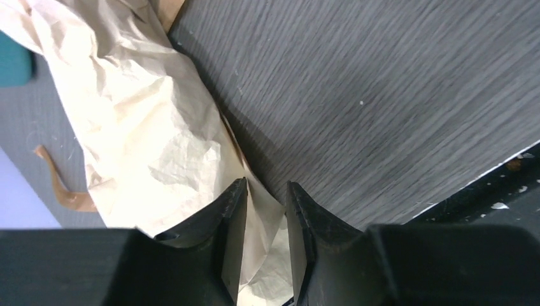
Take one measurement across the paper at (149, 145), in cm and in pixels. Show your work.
Actual size ≈ 9.1 cm
Edges: (87, 185), (215, 104)
Size in pixels = sqrt((215 - 87)^2 + (185 - 104)^2) = 151 px
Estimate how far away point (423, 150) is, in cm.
12.3
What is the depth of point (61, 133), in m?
0.349
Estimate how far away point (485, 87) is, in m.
0.103
